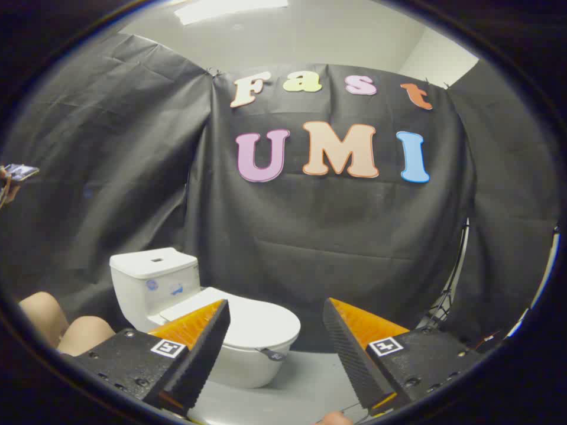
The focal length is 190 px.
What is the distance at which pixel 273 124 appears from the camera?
2.756ft

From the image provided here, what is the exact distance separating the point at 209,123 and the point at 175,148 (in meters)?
0.26

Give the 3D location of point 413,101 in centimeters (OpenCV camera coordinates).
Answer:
(74.1, -73.6, 69.0)

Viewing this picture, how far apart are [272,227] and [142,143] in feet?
2.52

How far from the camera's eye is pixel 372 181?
0.75 m

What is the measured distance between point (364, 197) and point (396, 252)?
31.8cm

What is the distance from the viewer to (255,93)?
0.86m

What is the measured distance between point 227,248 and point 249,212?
23.1 centimetres

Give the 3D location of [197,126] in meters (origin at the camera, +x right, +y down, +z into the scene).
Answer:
(-0.476, -0.552, 0.881)

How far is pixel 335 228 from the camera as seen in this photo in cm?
77.9

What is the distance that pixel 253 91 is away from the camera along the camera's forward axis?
856 millimetres

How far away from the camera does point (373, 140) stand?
2.451ft

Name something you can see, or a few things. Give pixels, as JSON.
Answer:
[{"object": "tank", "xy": [154, 278]}, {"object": "white toilet", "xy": [229, 354]}, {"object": "phone", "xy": [15, 177]}]

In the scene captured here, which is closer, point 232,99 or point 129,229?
point 129,229

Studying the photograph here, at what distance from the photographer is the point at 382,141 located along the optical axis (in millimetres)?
739

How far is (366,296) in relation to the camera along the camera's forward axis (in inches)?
29.27

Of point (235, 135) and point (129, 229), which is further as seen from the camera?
point (235, 135)
